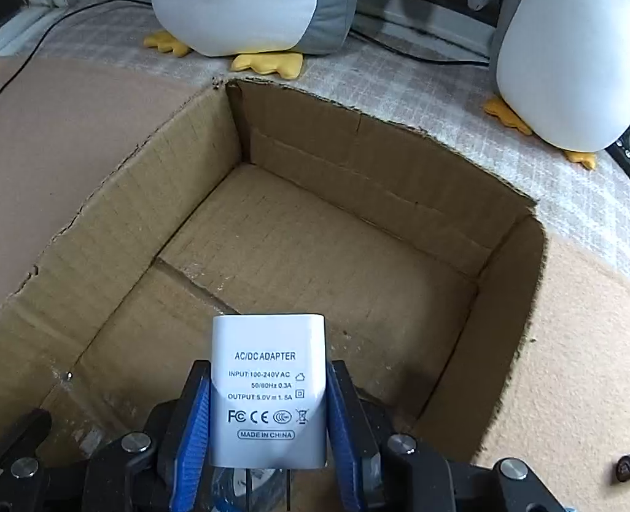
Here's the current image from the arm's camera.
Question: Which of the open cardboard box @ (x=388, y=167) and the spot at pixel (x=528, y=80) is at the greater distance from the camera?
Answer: the spot at pixel (x=528, y=80)

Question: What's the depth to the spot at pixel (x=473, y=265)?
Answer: 18 cm

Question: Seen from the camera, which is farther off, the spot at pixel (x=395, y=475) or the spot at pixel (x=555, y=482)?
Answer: the spot at pixel (x=555, y=482)

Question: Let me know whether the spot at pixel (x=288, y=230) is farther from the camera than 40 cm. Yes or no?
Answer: no

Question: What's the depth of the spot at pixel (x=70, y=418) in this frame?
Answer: 15 cm

